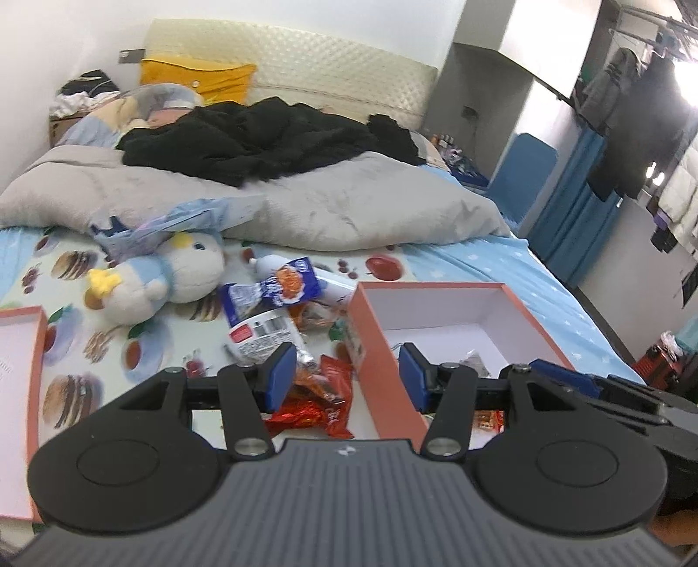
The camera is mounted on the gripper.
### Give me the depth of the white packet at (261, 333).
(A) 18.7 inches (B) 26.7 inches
A

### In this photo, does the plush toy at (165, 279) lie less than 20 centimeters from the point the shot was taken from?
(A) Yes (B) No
B

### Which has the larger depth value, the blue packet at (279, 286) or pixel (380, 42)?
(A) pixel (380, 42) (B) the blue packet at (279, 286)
A

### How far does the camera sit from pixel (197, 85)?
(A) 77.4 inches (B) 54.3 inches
B

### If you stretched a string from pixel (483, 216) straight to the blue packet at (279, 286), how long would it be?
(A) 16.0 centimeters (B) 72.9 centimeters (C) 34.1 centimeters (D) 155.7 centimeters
B

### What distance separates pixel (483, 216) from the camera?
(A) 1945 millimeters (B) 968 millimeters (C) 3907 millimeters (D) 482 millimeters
B

